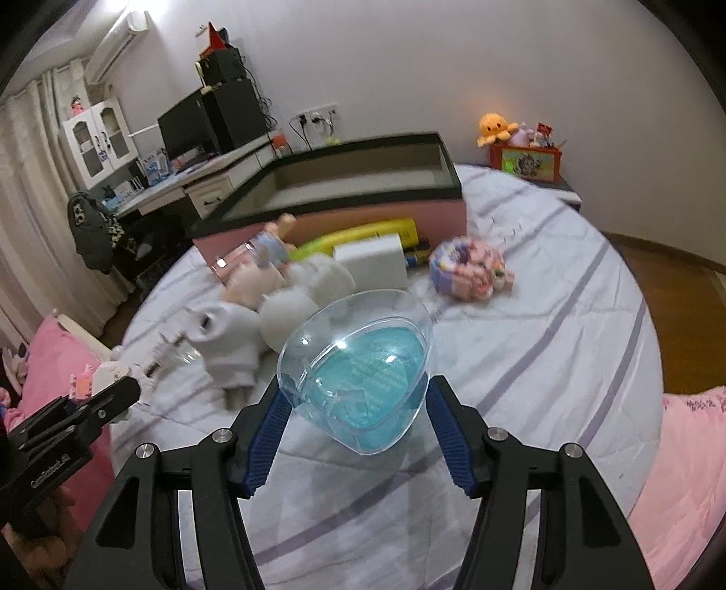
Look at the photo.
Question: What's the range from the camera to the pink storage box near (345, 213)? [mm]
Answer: 223 millimeters

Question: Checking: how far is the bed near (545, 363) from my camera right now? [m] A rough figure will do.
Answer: 0.14 meters

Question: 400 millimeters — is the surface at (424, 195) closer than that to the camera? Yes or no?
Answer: yes

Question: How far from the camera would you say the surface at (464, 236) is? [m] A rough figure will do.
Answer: 0.22 meters

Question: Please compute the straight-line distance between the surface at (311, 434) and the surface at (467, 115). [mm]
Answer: 1424 millimeters

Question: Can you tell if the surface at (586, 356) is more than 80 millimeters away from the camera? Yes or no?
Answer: yes

